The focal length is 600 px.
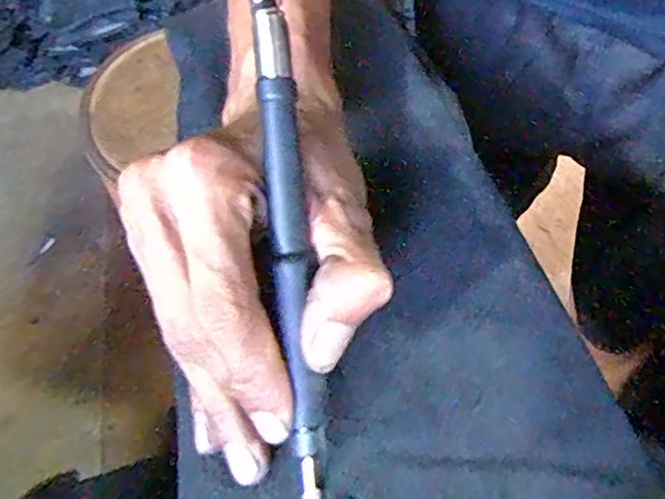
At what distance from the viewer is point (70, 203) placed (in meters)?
1.369

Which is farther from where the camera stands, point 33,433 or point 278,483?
point 33,433

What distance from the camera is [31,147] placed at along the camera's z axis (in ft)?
4.840

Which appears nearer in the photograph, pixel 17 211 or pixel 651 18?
pixel 651 18

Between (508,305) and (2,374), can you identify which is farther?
(2,374)

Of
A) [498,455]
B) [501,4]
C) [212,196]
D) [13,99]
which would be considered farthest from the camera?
[13,99]

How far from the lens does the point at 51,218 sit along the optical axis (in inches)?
53.42

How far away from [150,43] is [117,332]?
0.549m

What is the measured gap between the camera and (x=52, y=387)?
116.5 cm

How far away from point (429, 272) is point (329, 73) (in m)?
0.103

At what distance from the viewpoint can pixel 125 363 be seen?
1172mm

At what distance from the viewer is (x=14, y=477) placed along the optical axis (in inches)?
42.23

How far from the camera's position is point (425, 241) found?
26.5 cm

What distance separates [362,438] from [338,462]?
0.012 m

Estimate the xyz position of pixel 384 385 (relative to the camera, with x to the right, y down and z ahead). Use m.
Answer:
(0.021, 0.052, 0.238)

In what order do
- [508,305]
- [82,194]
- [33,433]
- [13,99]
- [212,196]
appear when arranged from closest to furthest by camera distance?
1. [212,196]
2. [508,305]
3. [33,433]
4. [82,194]
5. [13,99]

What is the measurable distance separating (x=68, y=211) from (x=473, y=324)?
4.189ft

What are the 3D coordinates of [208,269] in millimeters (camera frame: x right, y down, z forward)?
(-37, 5, 193)

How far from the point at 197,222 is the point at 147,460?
1.008m

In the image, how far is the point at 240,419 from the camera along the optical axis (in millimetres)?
223

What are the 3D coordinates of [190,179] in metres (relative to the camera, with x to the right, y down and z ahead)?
(-0.044, -0.023, 0.196)

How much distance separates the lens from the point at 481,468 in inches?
8.65

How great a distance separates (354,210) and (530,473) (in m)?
0.112
